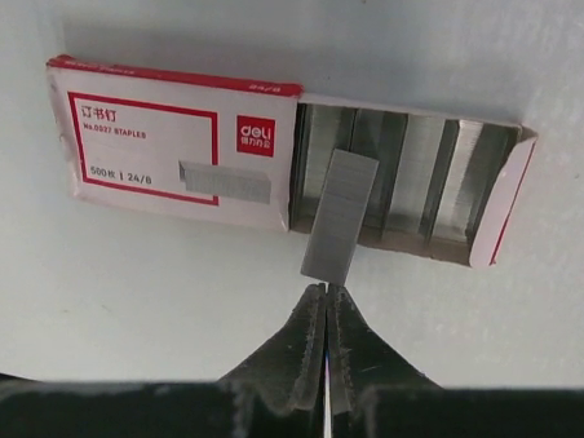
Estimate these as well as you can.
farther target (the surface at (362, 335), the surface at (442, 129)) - the surface at (442, 129)
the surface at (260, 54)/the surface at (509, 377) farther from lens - the surface at (509, 377)
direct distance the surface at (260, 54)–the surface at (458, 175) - 60 millimetres
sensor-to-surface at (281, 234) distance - 157 millimetres
